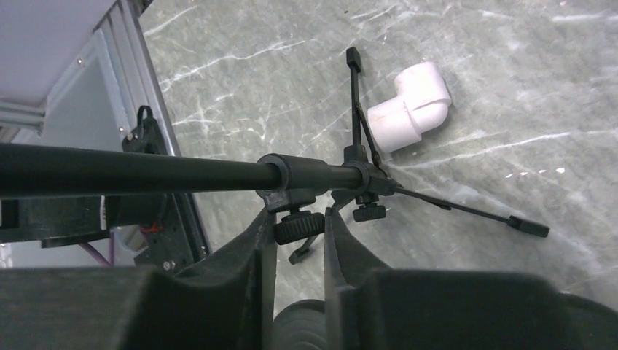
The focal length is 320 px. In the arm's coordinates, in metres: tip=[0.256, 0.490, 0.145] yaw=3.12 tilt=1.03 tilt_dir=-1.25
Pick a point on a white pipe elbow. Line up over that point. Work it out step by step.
White pipe elbow: at (412, 113)
Where the gripper would land: (385, 205)
Error right in the picture ≈ 0.031 m
Error up in the picture ≈ 0.066 m
Picture right, in the arm's axes = (cos(yaw), sin(yaw)) = (cos(3.12), sin(3.12)) = (-1.000, 0.022)
Picture up, in the arm's axes = (-sin(yaw), cos(yaw)) = (-0.022, -1.000)
Move = error right × picture right + error up × picture up = 0.031 × (-1.000, 0.022) + 0.066 × (-0.022, -1.000) = (-0.032, -0.065) m
Target = tip + move = (0.256, 0.490) + (-0.032, -0.065) = (0.224, 0.425) m
Length of the move = √((-0.032)² + (-0.065)²) = 0.072 m
Lined up before the move (within 0.02 m)? 0.072 ≥ 0.02, so no
